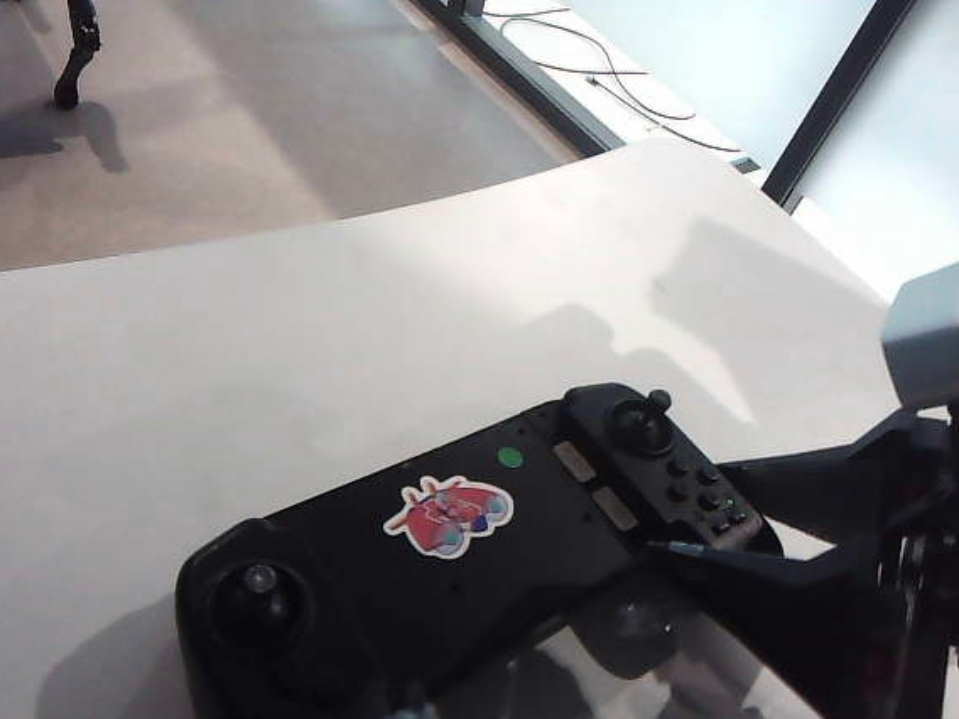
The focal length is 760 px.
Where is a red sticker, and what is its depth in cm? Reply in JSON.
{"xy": [449, 513], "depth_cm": 29.3}
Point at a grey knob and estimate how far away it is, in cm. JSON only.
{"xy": [259, 583], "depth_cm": 24.3}
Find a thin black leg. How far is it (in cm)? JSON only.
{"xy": [78, 53], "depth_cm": 140.7}
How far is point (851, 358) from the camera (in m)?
0.47
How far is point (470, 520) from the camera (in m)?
0.29
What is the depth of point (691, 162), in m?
0.58
